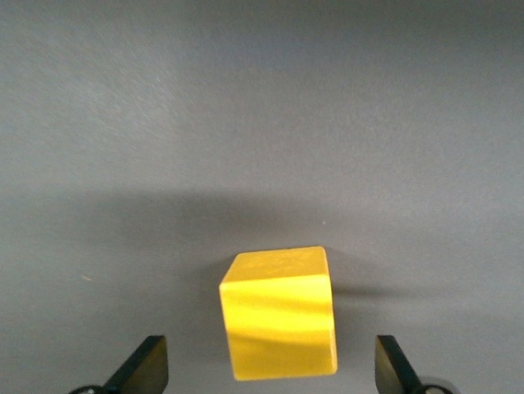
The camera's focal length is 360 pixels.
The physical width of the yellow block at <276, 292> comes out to 4.7 centimetres.
